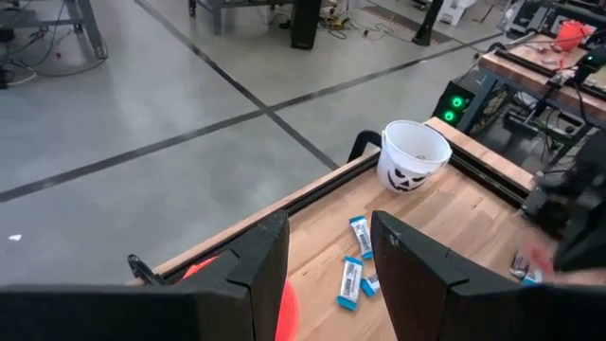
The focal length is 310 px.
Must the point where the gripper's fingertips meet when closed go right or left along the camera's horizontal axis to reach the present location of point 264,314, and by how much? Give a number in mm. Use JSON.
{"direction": "left", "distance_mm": 19}

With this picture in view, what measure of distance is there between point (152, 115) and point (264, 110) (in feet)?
2.631

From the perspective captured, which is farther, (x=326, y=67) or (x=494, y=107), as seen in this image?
(x=326, y=67)

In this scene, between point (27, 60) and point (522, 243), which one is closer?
point (522, 243)

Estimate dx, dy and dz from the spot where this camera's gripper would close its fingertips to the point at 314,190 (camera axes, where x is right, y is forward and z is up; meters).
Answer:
(0.011, 0.547, -0.019)

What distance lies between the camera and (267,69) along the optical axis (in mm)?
2918

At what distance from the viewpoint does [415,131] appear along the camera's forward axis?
724 millimetres

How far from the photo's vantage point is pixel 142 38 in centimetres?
294.6

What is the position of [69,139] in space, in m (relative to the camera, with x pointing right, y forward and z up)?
(-1.428, 1.839, 0.202)

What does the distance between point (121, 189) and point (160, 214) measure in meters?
0.280

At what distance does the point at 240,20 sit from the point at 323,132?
2220 millimetres

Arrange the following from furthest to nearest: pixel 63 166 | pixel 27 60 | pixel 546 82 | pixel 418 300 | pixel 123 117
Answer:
pixel 27 60 > pixel 123 117 > pixel 63 166 > pixel 546 82 > pixel 418 300

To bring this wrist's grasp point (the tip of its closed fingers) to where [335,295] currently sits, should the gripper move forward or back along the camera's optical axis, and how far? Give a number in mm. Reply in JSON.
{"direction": "forward", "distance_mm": 397}

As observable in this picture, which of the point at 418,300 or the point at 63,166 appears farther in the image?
the point at 63,166

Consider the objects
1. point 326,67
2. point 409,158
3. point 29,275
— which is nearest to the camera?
point 409,158

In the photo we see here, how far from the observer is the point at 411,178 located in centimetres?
66.6

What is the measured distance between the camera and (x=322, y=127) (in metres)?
2.374

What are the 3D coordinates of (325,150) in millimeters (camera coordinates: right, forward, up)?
(144, 2176, 161)

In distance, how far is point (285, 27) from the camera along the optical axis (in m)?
3.729

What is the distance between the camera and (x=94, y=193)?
158.9 centimetres

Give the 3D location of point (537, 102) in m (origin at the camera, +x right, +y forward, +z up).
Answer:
(1.903, 2.481, 0.574)

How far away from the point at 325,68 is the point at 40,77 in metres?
2.362

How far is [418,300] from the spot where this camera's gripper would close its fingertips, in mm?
43

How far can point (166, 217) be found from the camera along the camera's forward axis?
156.3 centimetres

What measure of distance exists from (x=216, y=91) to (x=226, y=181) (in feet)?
3.373

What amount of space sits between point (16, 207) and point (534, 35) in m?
3.187

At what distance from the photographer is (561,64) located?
1591mm
